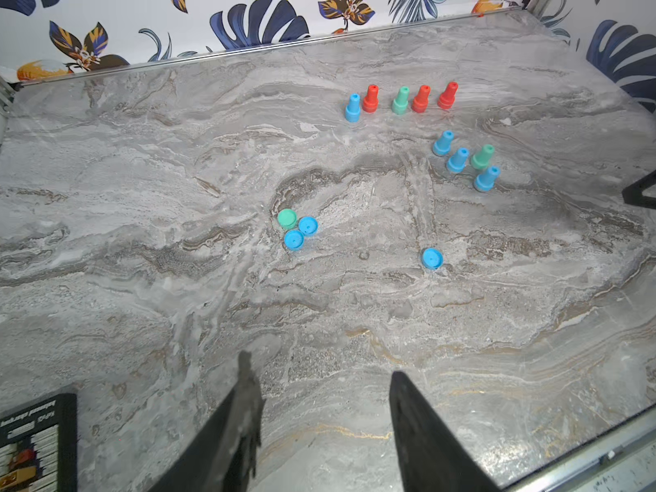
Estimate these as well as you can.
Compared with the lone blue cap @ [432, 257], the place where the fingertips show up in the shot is lower.
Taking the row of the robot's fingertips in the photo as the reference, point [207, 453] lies below it.
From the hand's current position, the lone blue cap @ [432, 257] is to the right.
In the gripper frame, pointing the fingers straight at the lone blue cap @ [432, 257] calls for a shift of 14 cm to the right and 10 cm down.
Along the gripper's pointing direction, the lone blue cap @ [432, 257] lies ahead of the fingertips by 25 cm.
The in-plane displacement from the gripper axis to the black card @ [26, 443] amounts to 27 cm to the left and 18 cm down.
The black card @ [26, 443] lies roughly 33 cm from the fingertips.
